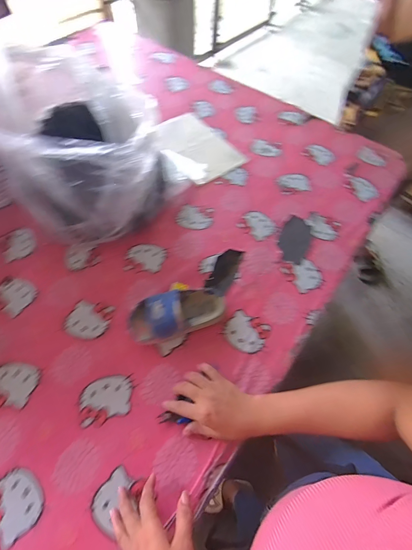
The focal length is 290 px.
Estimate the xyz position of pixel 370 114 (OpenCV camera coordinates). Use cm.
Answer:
(57.0, -55.4, 100.0)

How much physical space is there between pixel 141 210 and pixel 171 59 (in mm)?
737

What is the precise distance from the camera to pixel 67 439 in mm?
448

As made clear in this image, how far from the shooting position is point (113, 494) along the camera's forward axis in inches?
16.42

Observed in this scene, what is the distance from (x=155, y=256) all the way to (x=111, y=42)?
2.248m

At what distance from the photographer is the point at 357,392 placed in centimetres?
36.4

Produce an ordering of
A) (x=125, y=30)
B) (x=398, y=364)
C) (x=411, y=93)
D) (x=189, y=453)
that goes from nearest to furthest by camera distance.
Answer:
(x=189, y=453), (x=411, y=93), (x=398, y=364), (x=125, y=30)

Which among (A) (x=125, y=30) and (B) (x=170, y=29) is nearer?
(B) (x=170, y=29)

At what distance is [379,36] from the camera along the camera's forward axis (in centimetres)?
92.5

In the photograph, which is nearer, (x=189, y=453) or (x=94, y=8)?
(x=189, y=453)

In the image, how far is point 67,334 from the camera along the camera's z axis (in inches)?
20.74

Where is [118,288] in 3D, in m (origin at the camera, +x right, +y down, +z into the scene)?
(-0.174, 0.027, 0.571)

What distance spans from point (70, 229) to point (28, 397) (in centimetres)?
30.7

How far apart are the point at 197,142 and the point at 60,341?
0.639m

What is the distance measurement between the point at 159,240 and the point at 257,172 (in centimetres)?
33.6

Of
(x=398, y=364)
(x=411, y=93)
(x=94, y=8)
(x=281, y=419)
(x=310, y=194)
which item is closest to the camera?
(x=281, y=419)

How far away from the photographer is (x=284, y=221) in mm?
676

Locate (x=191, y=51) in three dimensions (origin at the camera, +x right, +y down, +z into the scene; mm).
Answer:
(-100, -1520, 1971)

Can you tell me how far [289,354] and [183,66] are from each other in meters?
0.999

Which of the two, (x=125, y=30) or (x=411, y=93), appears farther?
(x=125, y=30)

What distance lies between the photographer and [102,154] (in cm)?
47.9

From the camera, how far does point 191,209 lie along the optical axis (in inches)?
26.75

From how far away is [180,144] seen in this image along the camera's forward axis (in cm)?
85.3
